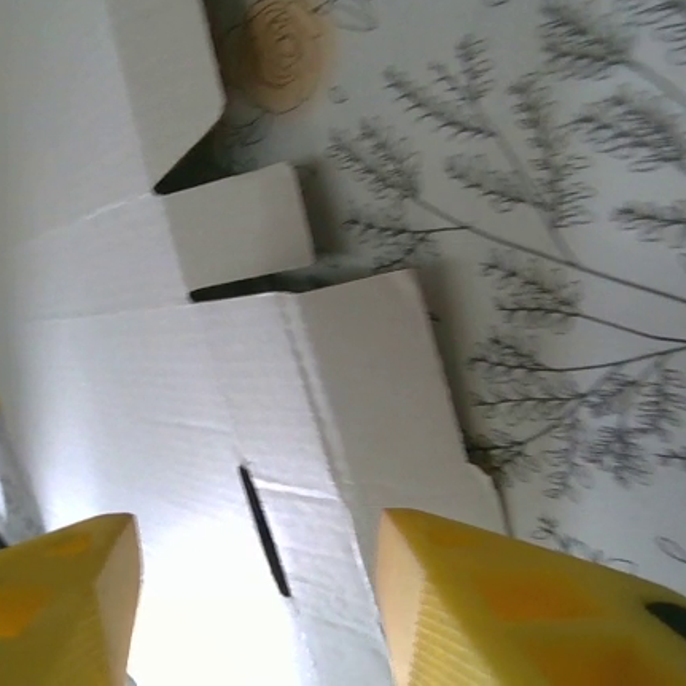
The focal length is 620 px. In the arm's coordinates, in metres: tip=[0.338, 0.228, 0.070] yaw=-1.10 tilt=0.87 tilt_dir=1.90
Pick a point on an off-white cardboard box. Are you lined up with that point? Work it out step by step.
Off-white cardboard box: pixel (333, 422)
Where the gripper would land if lowered straight down: (450, 424)
Gap right in the image ≈ -0.017 m
Gap up in the image ≈ 0.000 m
Image right, in the arm's axes = (cos(yaw), sin(yaw)) = (cos(-1.10), sin(-1.10)) = (0.454, -0.891)
Image up, in the arm's axes = (-sin(yaw), cos(yaw)) = (0.891, 0.454)
Move = gap right · image right + gap up · image up = -0.017 · (0.454, -0.891) + 0.000 · (0.891, 0.454) = (-0.008, 0.015) m
Goal = tip + move = (0.338, 0.228) + (-0.008, 0.015) = (0.330, 0.243) m
Distance to move = √((-0.008)² + 0.015²) = 0.017 m
Lined up (within 0.02 m)? 0.017 < 0.02, so yes
